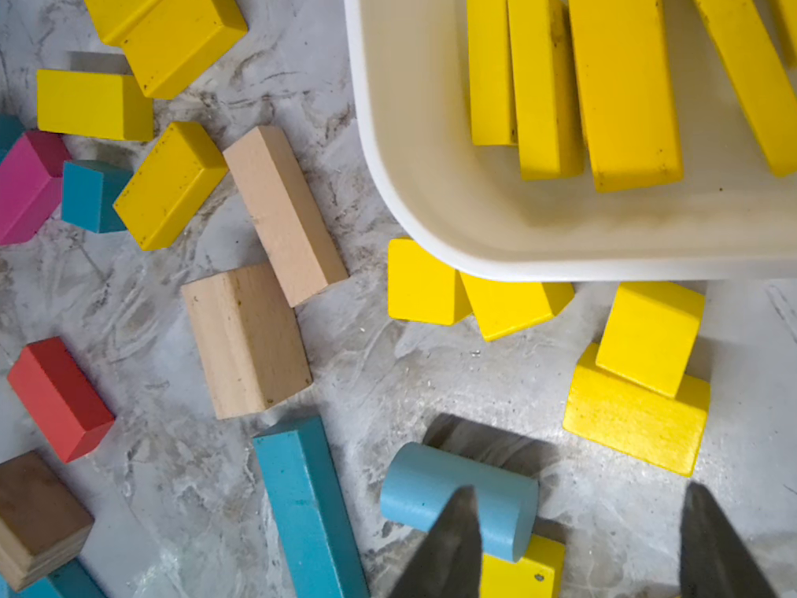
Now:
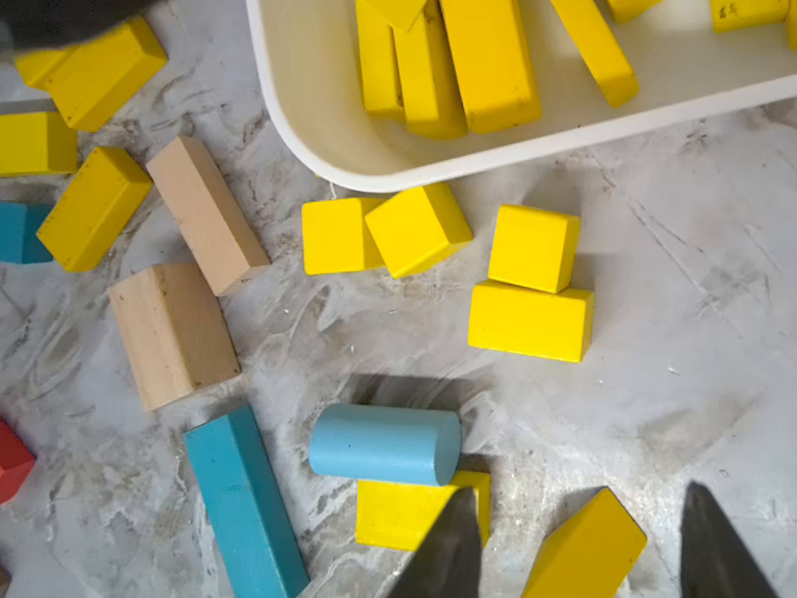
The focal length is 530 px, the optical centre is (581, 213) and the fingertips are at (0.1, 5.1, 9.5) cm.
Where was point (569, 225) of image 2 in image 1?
[695, 319]
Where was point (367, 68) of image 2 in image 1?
[476, 93]
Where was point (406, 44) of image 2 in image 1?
[526, 73]
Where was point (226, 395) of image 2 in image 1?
[296, 402]
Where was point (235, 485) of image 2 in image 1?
[302, 499]
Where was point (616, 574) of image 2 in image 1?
out of view
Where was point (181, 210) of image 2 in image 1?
[257, 209]
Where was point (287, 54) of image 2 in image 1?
[385, 81]
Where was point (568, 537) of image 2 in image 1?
out of view
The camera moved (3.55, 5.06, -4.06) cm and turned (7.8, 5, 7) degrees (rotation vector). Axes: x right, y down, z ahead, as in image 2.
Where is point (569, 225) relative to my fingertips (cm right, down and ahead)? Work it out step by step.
In image 1: (695, 319)
Lens distortion: small
Corrected for the turn = (695, 319) rotated by (-7.8, -5, -7) degrees = (667, 382)
Parallax in y = 382 − 225 = 157 px
Pixels from centre = 382 − 213 = 169 px
Depth = (focal length × move down − pixels from centre × move ahead) ÷ parallax = (530 × 5.06 − 169 × (-4.06)) ÷ 157 = (2681.8 − (-686.14)) ÷ 157 = 3367.94 ÷ 157 = 21.5 cm
Right of the camera = (x − centre x) × depth ÷ focal length = (569 − 581) × 21.5 ÷ 530 = -0.5 cm
Down from the camera = (y − centre y) × depth ÷ focal length = (225 − 213) × 21.5 ÷ 530 = 0.5 cm
Offset = (right, down, depth) − fingertips = (-0.5, 0.5, 21.5) − (0.1, 5.1, 9.5) = (-0.6, -4.6, 12.0) cm
Between the fingers? no
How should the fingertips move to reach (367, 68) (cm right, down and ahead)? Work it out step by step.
In image 1: (476, 93)
Lens distortion: small
Corrected for the turn = (476, 93) rotated by (-7.8, -5, -7) degrees = (420, 182)
Parallax in y = 182 − 68 = 114 px
Pixels from centre = 182 − 213 = -31 px
Depth = (focal length × move down − pixels from centre × move ahead) ÷ parallax = (530 × 5.06 − (-31) × (-4.06)) ÷ 114 = (2681.8 − 125.86) ÷ 114 = 2555.94 ÷ 114 = 22.4 cm
Right of the camera ≈ -9.1 cm
Down from the camera ≈ -5.7 cm
Offset = (right, down, depth) − fingertips = (-9.1, -5.7, 22.4) − (0.1, 5.1, 9.5) = (-9.2, -10.8, 12.9) cm
Between the fingers? no
